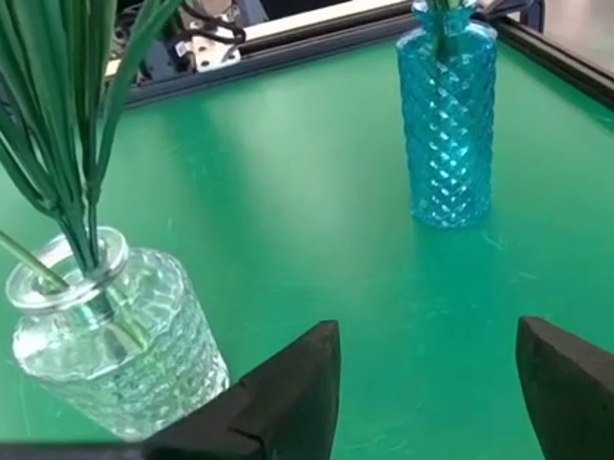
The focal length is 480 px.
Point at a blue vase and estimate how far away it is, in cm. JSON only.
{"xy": [446, 49], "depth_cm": 24.0}
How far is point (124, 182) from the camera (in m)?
0.414
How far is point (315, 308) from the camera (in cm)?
28.3
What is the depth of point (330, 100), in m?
0.470
